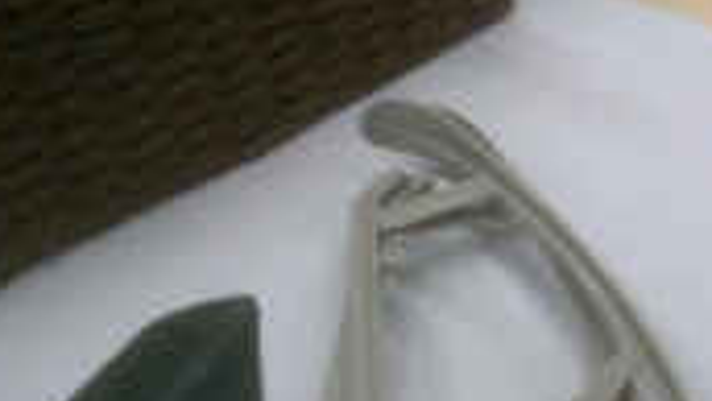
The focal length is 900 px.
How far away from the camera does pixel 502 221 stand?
35.4 cm

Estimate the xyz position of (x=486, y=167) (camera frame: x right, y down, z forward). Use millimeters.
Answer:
(52, -13, 357)

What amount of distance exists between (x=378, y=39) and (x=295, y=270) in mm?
146

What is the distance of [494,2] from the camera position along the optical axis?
0.501 metres

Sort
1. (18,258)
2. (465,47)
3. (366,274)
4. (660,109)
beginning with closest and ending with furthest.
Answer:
(366,274) < (18,258) < (660,109) < (465,47)

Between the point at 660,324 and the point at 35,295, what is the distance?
0.241m

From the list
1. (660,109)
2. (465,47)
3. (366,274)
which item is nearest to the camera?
(366,274)

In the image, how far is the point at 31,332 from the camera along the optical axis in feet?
1.169

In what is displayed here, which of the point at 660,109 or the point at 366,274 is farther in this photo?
the point at 660,109

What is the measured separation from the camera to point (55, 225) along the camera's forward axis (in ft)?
1.255

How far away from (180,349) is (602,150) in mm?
334

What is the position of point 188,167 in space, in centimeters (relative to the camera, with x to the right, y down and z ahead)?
(-7.1, -1.3, 41.1)

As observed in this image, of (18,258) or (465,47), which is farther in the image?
(465,47)

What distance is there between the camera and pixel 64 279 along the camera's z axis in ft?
1.246

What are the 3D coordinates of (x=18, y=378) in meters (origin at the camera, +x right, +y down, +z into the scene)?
(-0.119, 0.064, 0.336)

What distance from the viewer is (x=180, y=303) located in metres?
0.355

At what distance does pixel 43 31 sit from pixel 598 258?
22.2 cm

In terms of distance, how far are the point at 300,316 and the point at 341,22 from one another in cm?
16.0

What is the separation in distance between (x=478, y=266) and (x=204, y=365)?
0.879 feet

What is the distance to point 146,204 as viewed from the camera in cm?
40.5

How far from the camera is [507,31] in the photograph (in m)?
0.501

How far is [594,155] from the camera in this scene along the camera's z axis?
393 millimetres

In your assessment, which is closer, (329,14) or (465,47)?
(329,14)
